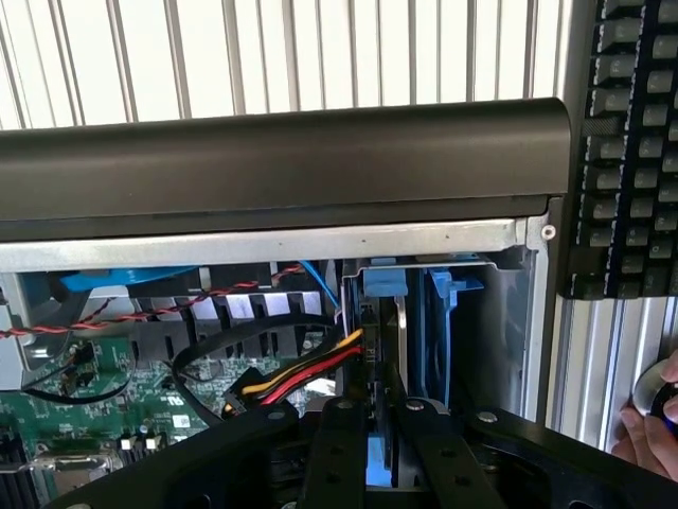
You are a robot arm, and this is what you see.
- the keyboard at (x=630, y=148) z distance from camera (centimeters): 26.5
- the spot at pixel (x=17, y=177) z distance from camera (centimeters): 14.0
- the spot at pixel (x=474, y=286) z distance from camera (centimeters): 19.1
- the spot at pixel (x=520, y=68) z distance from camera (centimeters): 28.9
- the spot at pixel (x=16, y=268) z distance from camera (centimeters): 15.0
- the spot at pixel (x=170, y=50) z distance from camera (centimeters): 29.2
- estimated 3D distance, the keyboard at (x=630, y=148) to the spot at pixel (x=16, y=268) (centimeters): 33.4
